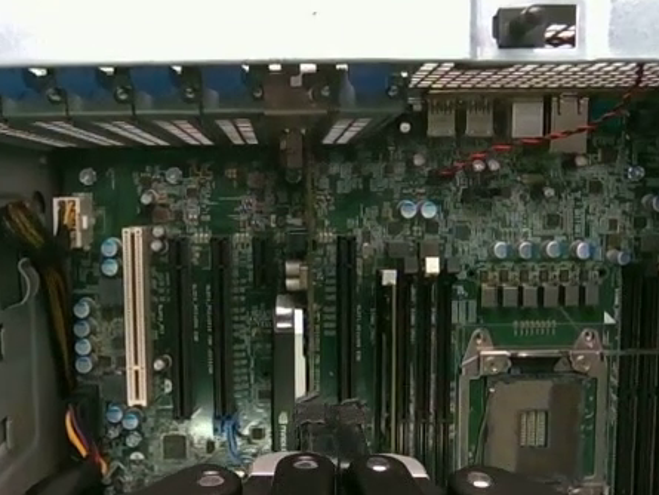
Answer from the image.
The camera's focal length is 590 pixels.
less depth (the point at (171, 132) vs the point at (239, 374)) = point at (171, 132)
the point at (360, 351) compared to the point at (288, 117), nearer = point at (288, 117)
the point at (541, 396) depth (from camera) (centimetres) = 30.1
the point at (139, 313) or the point at (136, 97) farther away = point at (139, 313)
Distance (the point at (139, 313), the point at (288, 117)) (centimetres) = 13.7
